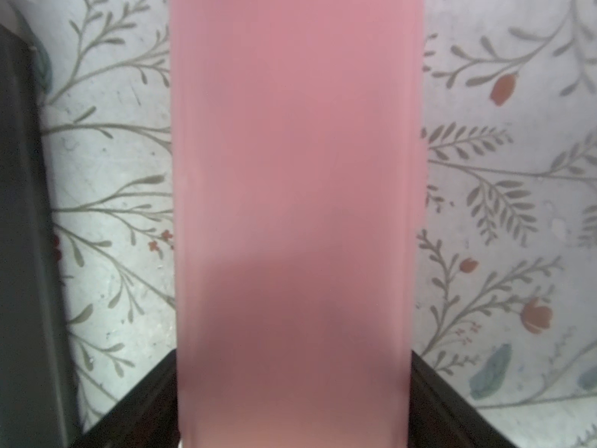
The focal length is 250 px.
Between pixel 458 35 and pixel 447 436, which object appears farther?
pixel 458 35

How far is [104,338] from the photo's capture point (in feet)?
0.318

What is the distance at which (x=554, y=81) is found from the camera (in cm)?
9.6

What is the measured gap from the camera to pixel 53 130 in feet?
0.299

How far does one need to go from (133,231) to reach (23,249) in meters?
0.032

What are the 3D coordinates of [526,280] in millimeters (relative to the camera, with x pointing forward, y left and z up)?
(100, -87, -20)

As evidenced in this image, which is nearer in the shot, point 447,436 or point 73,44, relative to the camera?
point 447,436

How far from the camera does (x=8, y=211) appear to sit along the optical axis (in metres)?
0.078

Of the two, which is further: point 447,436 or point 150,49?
point 150,49

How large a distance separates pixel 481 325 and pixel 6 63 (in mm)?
189

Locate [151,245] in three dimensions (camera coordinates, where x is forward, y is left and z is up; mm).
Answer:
(95, 56, -7)

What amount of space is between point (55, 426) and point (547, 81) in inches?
8.35

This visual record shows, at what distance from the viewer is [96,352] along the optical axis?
9.7 centimetres

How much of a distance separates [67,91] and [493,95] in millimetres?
157

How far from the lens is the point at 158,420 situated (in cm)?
6.9

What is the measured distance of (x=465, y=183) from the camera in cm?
9.7

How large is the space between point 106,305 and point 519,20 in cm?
18.3

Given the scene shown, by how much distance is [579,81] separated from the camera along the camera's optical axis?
96mm

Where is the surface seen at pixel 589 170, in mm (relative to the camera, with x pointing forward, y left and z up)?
(98, -109, 19)

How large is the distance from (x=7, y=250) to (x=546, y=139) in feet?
0.620

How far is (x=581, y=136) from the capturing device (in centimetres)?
9.7
